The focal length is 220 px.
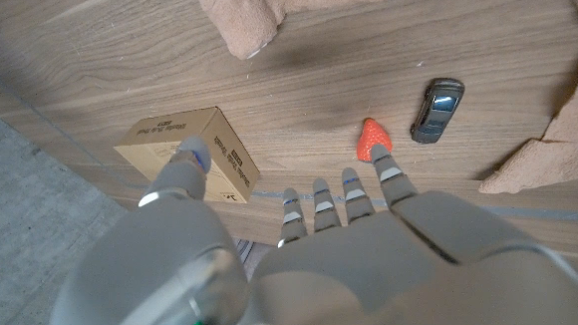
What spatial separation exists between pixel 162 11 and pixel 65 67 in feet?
0.866

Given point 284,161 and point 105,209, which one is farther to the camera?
point 105,209

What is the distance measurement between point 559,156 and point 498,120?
7.5cm

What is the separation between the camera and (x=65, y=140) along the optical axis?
60.1 cm

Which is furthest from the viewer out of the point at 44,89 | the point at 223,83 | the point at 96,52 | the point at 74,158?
the point at 74,158

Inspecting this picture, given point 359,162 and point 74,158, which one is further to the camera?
point 74,158

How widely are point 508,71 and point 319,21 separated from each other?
7.08 inches

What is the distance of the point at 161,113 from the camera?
39.6 cm

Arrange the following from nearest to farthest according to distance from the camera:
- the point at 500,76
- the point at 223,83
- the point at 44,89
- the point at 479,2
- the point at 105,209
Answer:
the point at 479,2 < the point at 500,76 < the point at 223,83 < the point at 44,89 < the point at 105,209

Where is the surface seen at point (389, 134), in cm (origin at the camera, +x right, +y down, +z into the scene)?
(13.0, -3.3, 28.6)

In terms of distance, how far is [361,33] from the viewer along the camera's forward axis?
0.219 meters

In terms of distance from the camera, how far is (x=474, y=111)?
23.3cm

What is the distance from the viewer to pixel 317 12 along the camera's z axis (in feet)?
0.718

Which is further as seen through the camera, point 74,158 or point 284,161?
point 74,158

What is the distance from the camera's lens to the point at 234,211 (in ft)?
1.977

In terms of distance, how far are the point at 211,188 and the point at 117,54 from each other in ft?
0.736

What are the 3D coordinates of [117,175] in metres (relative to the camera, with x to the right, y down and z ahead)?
(-0.510, 0.038, 0.672)

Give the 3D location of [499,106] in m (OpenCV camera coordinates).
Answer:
(0.214, -0.052, 0.222)

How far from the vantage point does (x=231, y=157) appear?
1.177 ft

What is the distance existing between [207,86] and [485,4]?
0.309 meters

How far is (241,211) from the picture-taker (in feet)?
1.930

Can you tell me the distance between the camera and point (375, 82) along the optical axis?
0.809 feet

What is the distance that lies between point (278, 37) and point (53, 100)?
0.531 m
